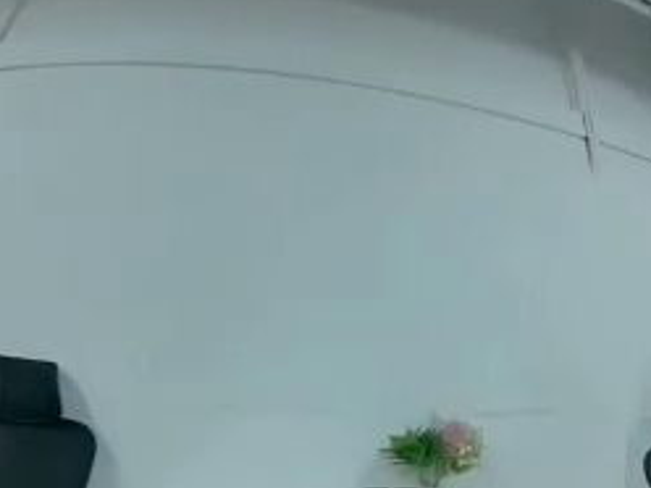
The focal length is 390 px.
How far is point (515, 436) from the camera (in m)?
1.129
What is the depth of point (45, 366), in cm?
83.9
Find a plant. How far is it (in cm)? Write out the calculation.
Pixel: (431, 455)
Opposite edges: (397, 467), (480, 433)
Size in pixels = sqrt((480 - 397)**2 + (467 - 433)**2) = 90 px
Real size ~ 22.4 cm
Depth = focal length * real size / size in pixels = 390 * 22.4 / 90 = 97.1 cm
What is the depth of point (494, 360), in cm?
116.8
